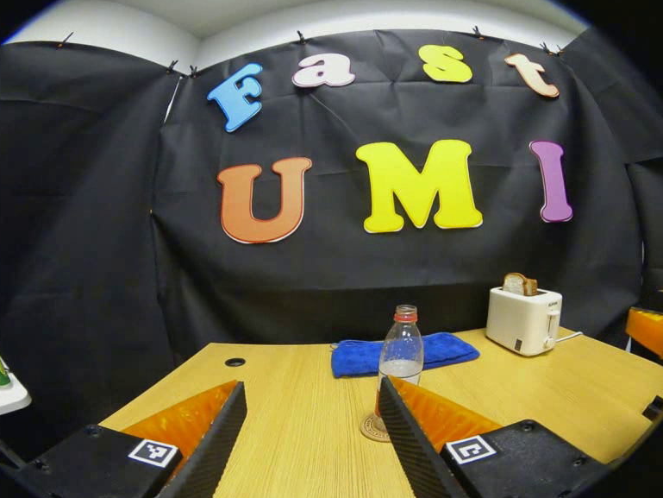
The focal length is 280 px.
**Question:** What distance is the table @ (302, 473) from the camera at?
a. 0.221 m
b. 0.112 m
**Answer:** a. 0.221 m

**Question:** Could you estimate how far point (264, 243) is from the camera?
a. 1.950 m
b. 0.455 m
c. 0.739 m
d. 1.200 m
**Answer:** c. 0.739 m

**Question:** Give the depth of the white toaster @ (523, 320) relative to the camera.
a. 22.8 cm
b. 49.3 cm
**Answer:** b. 49.3 cm

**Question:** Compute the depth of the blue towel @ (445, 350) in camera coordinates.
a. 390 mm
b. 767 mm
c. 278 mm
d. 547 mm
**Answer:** d. 547 mm

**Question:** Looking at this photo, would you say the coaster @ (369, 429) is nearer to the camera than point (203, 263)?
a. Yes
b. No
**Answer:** a. Yes

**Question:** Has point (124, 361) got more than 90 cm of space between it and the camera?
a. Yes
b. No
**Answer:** b. No

